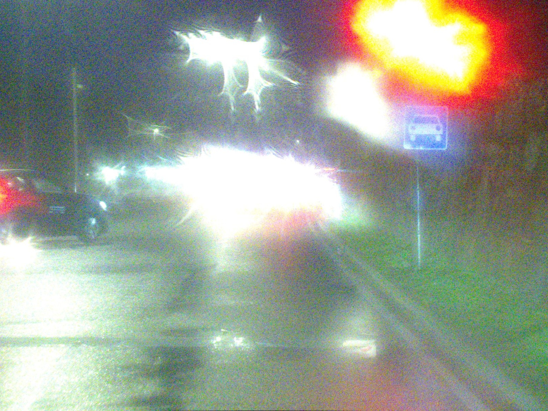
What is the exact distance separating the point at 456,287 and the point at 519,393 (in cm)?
564

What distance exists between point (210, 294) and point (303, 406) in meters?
6.81

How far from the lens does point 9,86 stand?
85.1 feet

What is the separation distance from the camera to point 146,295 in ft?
47.5

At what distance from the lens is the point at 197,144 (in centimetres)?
7709

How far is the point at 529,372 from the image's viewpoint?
8.49 meters

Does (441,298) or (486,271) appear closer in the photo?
(441,298)

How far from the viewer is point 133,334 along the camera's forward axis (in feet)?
36.3

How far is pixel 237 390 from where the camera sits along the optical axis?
27.1 ft

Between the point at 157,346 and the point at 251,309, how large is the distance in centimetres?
304

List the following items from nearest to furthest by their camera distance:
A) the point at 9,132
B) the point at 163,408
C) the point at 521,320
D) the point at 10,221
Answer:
1. the point at 163,408
2. the point at 521,320
3. the point at 10,221
4. the point at 9,132

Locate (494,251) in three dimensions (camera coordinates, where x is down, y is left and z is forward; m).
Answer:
(0.54, -2.62, 13.98)

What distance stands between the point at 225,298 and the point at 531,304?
14.7 ft

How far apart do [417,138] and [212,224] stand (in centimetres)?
6122

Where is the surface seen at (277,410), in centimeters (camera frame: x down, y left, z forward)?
(133, -2, 769)

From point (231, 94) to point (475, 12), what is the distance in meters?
61.4

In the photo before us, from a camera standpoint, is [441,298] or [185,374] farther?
[441,298]

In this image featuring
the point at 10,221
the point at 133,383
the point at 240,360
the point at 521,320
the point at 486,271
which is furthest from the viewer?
the point at 10,221

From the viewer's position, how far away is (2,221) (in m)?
22.8

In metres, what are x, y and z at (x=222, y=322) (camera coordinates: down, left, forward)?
(1.19, 0.53, 11.97)

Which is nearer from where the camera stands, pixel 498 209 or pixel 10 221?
pixel 498 209

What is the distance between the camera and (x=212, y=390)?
8201 millimetres

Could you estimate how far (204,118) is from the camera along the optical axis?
77.0m
